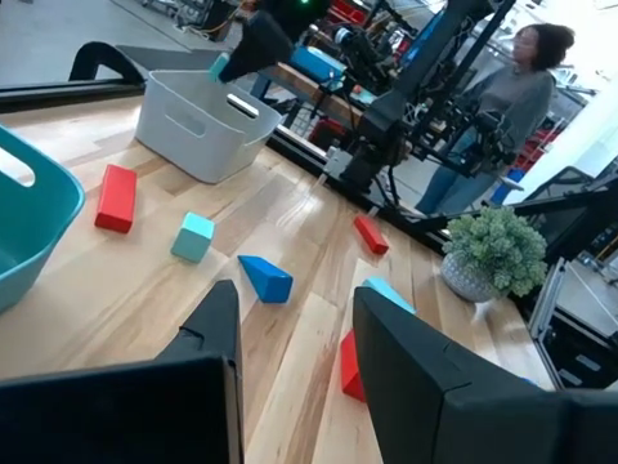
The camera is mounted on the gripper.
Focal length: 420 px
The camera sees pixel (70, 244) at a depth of 320 mm.
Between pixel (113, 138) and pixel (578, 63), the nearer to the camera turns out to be pixel (113, 138).
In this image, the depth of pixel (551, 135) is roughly 4156 mm.
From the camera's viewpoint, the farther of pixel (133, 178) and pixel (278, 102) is pixel (278, 102).
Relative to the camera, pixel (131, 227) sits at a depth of 377 mm.
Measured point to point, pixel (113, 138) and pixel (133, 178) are 110 mm apart.
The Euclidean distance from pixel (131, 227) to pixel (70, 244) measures 64 mm.
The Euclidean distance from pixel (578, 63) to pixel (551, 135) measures 667 mm.
